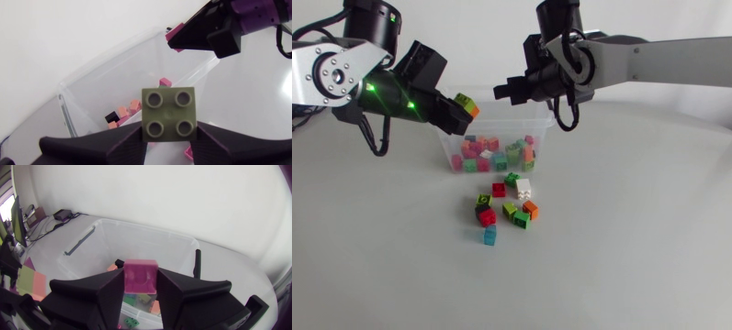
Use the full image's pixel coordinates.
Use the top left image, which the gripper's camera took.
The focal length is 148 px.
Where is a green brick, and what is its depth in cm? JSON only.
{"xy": [169, 114], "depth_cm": 7.8}
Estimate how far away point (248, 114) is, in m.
0.352
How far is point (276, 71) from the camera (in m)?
0.450
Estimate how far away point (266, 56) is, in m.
0.514
